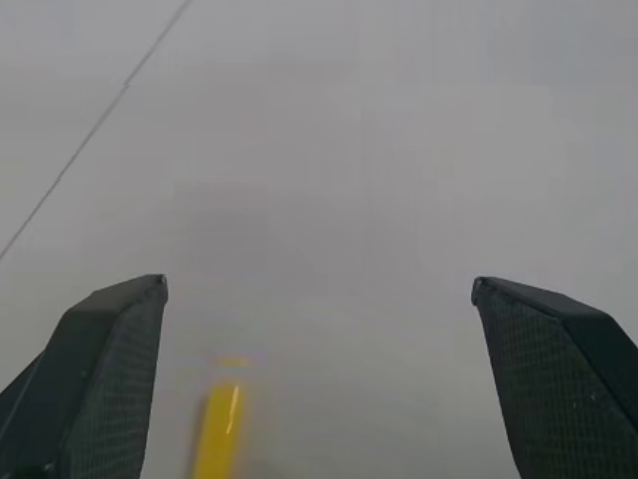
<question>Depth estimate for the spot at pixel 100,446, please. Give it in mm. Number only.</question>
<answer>65</answer>
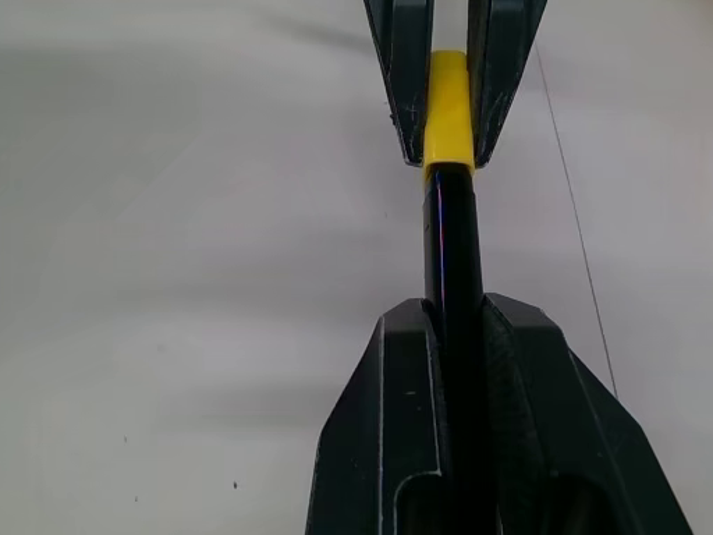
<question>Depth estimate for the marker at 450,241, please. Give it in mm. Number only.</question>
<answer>97</answer>
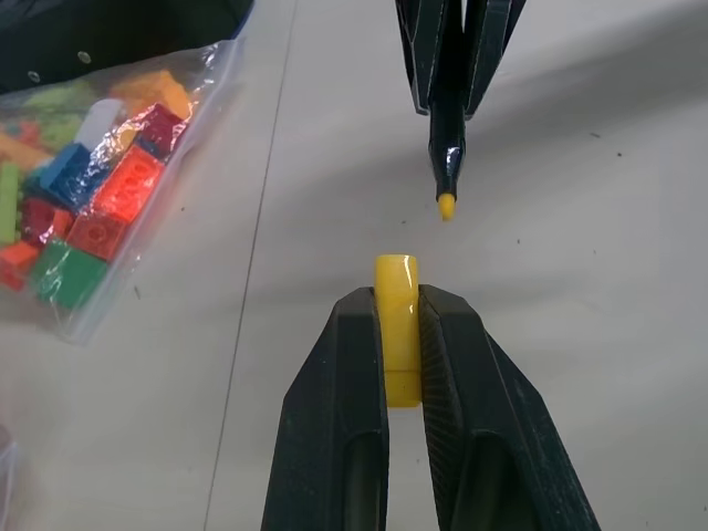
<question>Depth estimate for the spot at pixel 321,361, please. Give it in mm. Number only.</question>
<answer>72</answer>
